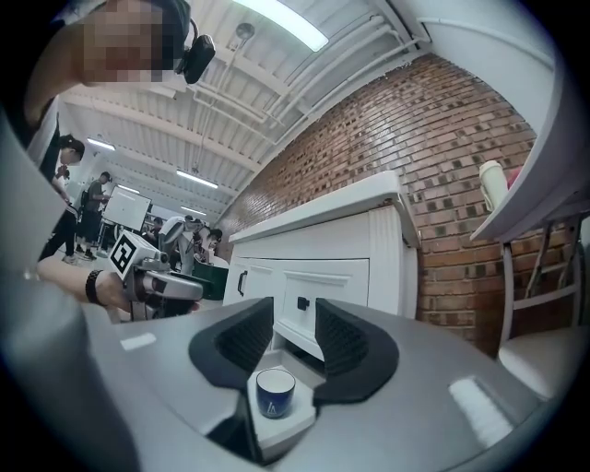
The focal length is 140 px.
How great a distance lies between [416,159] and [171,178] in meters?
5.414

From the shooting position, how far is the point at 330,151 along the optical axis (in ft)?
3.869

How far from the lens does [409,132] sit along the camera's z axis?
611 mm

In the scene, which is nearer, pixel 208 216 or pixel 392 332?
pixel 392 332

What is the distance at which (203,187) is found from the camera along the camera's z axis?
3.727m

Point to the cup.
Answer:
(274, 392)

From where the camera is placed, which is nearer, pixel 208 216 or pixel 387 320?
pixel 387 320

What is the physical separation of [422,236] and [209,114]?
3306 millimetres

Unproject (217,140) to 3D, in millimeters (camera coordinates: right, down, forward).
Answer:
(-1670, -1953, 2424)

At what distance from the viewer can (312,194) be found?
1.216 m

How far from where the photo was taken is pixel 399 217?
0.217 metres

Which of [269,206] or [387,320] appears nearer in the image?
[387,320]

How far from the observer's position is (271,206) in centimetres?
183.9

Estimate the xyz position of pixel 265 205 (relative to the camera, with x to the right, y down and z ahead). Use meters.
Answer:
(-0.453, -0.402, 2.031)

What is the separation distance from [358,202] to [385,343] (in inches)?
9.34

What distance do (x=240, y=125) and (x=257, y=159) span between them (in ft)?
2.731

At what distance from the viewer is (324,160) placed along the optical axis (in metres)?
1.213

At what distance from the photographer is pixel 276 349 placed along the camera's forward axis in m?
0.366
